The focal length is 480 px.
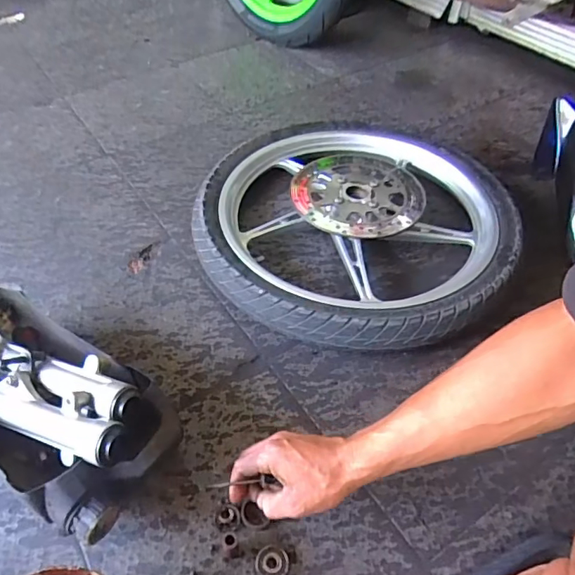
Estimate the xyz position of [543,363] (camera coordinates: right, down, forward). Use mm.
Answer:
(203, 60, 397)

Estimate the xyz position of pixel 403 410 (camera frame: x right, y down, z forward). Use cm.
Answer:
(10.7, 11.5, 45.4)

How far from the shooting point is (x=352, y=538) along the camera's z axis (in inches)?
20.69

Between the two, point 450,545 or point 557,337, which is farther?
point 450,545

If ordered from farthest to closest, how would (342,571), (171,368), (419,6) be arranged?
(419,6) → (171,368) → (342,571)

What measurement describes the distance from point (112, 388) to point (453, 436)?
341 millimetres

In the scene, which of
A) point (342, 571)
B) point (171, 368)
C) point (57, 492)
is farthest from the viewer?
point (171, 368)

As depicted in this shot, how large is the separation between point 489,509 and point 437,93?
0.94 meters

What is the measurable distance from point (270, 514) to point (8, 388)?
13.02 inches

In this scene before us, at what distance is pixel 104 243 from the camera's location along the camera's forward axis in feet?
2.64

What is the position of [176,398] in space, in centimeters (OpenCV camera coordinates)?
(-14.7, 14.7, 62.3)

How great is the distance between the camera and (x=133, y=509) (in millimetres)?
530

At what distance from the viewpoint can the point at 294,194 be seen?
2.522 feet

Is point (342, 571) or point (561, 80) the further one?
point (561, 80)

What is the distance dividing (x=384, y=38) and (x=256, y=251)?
896mm

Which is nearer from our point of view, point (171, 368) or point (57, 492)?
point (57, 492)

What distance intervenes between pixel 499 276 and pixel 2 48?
141.2 centimetres

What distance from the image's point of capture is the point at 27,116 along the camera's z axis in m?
1.04

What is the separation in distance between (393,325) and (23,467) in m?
0.48

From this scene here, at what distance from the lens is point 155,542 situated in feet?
1.68

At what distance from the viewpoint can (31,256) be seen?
2.555ft

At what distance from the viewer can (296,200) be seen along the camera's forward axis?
0.77 metres

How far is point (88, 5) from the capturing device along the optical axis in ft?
4.89
